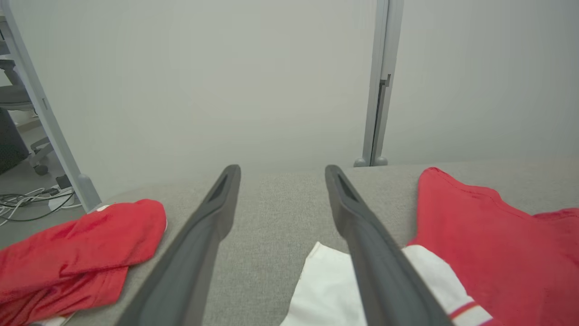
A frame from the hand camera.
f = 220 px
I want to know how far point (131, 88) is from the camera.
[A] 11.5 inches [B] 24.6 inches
B
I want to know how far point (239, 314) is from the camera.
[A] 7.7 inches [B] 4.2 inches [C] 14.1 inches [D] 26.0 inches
A
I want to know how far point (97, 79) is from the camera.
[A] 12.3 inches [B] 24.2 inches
B
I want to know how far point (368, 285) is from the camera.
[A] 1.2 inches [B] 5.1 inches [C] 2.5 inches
C
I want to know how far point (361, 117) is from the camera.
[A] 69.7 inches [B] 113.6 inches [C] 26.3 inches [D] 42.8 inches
C
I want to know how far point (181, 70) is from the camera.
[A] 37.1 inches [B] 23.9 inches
B
